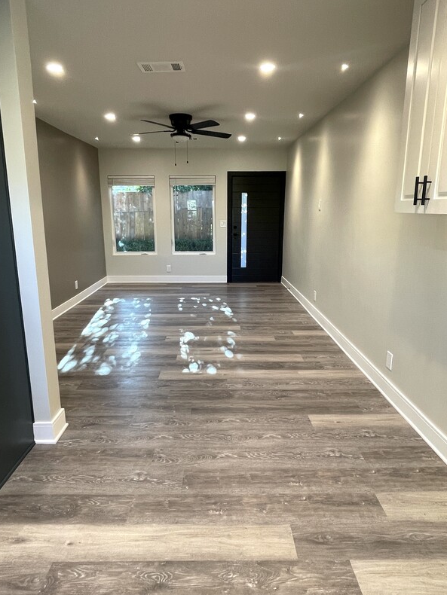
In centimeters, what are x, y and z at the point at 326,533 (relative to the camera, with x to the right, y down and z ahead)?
(46, 105, 155)

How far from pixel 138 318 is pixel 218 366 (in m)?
1.87

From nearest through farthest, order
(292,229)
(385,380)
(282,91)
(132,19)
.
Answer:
(132,19), (385,380), (282,91), (292,229)

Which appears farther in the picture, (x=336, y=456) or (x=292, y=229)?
(x=292, y=229)

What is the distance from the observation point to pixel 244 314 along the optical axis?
490cm

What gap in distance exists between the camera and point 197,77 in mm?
3008

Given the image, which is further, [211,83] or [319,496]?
[211,83]

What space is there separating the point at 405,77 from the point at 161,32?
5.68 ft

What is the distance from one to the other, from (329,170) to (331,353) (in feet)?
7.18

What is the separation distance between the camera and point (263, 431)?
2269 millimetres

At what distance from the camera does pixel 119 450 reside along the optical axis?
2.10m

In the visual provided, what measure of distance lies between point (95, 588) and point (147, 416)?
44.9 inches

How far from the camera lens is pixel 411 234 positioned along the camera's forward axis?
7.79ft

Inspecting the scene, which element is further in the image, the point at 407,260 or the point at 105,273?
the point at 105,273

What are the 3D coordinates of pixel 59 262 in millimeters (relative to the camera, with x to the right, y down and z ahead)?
(-2339, -504, 4878)

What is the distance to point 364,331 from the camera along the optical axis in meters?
3.15

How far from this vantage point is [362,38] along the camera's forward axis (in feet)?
7.62

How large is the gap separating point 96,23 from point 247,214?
4.73m

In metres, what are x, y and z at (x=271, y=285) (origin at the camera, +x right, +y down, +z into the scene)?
(0.95, -0.23, 6.76)

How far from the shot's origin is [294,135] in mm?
5318

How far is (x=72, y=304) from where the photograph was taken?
5.29 m

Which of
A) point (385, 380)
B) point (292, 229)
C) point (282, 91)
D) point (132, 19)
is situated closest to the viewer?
point (132, 19)

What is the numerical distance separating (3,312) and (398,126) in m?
2.90
